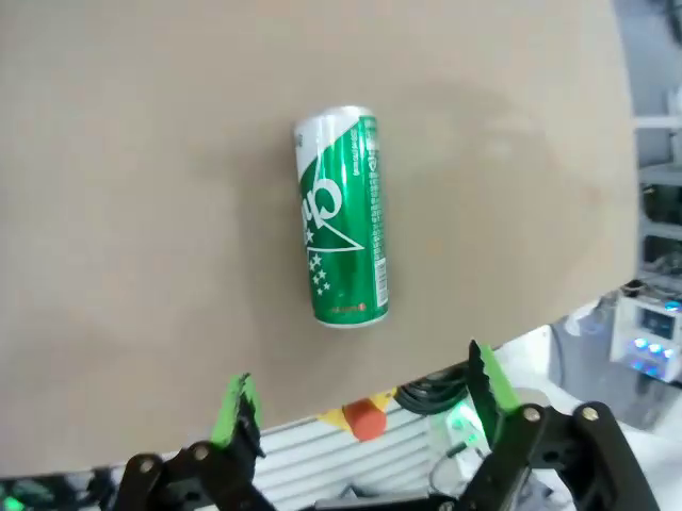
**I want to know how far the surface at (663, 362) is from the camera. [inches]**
70.2

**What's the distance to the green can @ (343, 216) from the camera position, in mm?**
223

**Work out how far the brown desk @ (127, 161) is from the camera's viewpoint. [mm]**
215

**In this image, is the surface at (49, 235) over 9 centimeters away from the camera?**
yep

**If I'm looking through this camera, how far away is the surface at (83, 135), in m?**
0.201

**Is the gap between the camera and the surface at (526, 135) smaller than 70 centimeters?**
yep

